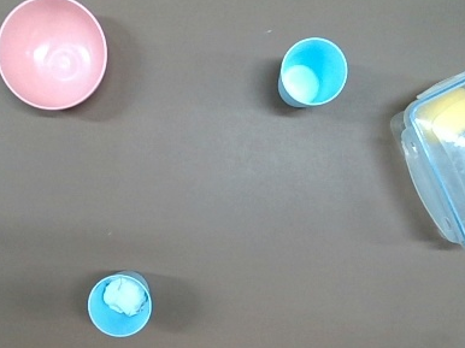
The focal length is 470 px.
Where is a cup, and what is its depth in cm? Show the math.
Location: (313, 68)
Opposite edges: (313, 37), (313, 105)
Size in pixels = 105 - 37 = 68 px
Actual size ≈ 8.3 cm
Distance = focal length · actual size / size in pixels = 470 · 8.3 / 68 = 57.4 cm
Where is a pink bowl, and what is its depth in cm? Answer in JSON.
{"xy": [51, 41], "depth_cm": 58.7}
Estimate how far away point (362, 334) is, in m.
0.644
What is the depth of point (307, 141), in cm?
61.4
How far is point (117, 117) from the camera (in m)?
0.611
